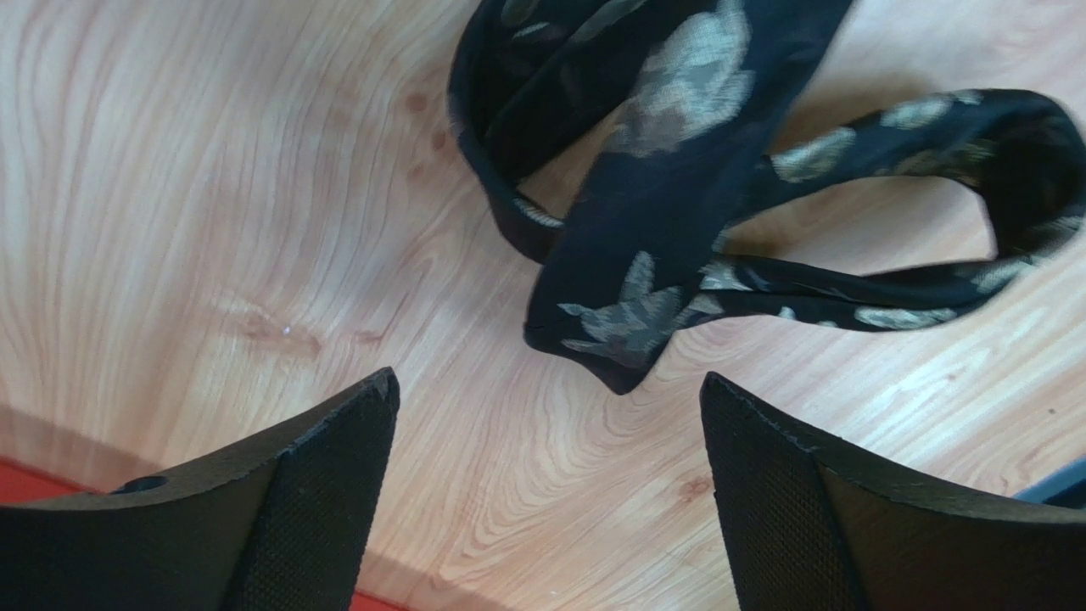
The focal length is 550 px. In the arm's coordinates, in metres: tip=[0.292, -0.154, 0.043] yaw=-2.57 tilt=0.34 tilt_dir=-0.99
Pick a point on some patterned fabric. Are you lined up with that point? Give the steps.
Patterned fabric: pixel (699, 64)
Where the gripper would land: (549, 316)
Gap right in the picture: about 0.025 m
Gap up in the picture: about 0.081 m
Picture right, in the arm's axes = (cos(yaw), sin(yaw)) = (cos(-2.57), sin(-2.57)) = (-0.841, -0.541)
Picture up, in the arm's axes = (-sin(yaw), cos(yaw)) = (0.541, -0.841)
Move = gap right * picture right + gap up * picture up = 0.025 * (-0.841, -0.541) + 0.081 * (0.541, -0.841) = (0.023, -0.082) m
New position = tip + move = (0.292, -0.154) + (0.023, -0.082) = (0.315, -0.236) m
Length of the move = sqrt(0.023^2 + (-0.082)^2) = 0.085 m
Lined up (within 0.02 m)? 0.085 >= 0.02, so no
